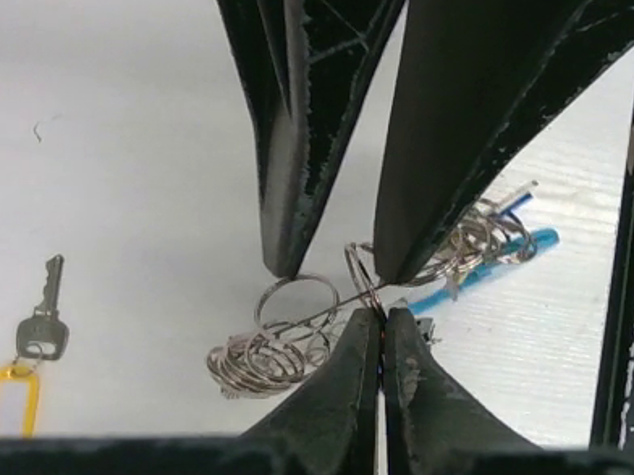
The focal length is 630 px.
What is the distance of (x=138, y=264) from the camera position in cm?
33.1

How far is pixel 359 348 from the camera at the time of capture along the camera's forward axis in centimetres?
11.2

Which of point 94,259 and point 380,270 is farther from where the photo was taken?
point 94,259

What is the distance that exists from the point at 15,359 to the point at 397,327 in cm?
26.6

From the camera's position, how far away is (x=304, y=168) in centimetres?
9.9

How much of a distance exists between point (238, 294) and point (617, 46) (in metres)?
0.260

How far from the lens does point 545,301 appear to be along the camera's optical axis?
12.22 inches

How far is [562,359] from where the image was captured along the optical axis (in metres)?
0.307

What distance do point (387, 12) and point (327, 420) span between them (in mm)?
52

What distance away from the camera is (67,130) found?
342 millimetres

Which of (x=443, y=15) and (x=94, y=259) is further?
(x=94, y=259)

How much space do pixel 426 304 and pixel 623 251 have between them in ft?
0.350

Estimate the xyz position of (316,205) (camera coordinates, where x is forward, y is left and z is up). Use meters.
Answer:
(0.107, 0.000, 0.005)

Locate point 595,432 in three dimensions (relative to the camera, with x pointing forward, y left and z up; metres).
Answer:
(0.301, -0.139, -0.098)

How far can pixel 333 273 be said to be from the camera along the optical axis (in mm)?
321

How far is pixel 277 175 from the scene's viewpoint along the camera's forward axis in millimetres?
111

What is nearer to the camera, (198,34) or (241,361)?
(241,361)
